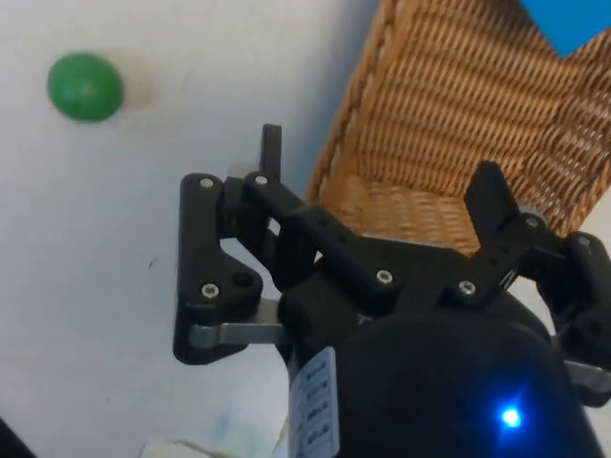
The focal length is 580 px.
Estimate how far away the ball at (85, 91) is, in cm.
34.5
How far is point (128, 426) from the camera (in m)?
0.650
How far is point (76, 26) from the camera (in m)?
0.362
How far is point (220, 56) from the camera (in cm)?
37.8
